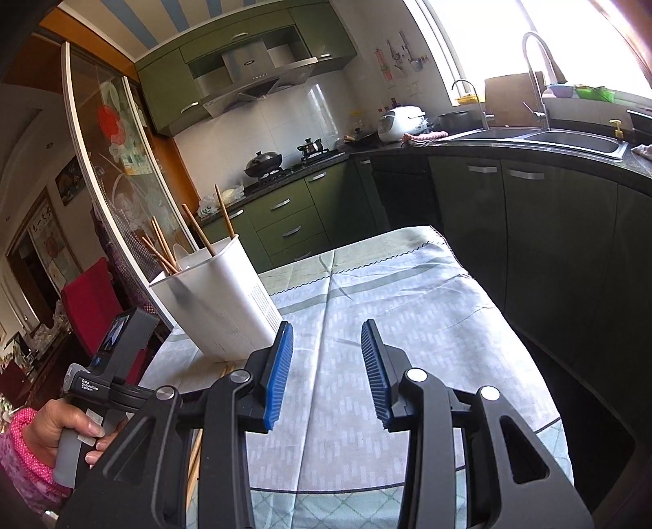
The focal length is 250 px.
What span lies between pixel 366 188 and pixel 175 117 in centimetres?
158.5

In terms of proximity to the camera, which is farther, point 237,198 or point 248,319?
point 237,198

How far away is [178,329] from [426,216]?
116.1 centimetres

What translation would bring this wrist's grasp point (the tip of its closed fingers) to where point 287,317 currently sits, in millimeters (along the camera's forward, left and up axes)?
(257, 57, -40)

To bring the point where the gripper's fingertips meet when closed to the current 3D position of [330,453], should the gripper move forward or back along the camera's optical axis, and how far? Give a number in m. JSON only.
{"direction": "forward", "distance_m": 0.048}

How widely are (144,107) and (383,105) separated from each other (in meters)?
1.979

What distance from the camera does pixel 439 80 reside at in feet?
3.646

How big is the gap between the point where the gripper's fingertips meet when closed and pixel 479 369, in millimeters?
166

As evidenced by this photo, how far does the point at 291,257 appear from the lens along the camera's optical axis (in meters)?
1.912

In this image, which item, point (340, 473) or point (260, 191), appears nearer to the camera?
point (340, 473)

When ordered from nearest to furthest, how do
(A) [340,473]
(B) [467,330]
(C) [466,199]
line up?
1. (A) [340,473]
2. (B) [467,330]
3. (C) [466,199]

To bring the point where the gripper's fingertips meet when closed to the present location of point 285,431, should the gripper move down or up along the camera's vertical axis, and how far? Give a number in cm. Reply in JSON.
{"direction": "down", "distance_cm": 12.7}

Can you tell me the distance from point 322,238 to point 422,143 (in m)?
1.108

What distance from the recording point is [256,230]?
175.9cm

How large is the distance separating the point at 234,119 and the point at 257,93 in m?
0.343

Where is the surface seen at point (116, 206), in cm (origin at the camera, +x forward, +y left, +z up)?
(79.2, 90.1, 27.2)

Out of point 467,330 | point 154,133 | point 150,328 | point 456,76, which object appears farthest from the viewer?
point 154,133

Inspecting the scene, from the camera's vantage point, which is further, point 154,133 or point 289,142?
point 289,142

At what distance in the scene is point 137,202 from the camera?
99.5cm

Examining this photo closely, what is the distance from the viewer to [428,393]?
0.065m

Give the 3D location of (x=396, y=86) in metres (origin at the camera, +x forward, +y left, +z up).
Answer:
(1.473, -0.553, 1.385)

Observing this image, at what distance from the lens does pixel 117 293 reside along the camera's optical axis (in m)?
1.045

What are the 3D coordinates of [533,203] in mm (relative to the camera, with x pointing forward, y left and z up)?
(516, -603, 188)

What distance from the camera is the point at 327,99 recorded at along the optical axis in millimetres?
1969

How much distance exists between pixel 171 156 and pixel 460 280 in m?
2.215

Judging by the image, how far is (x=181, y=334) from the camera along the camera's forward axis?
0.470 m

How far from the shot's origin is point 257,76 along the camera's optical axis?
4.577 ft
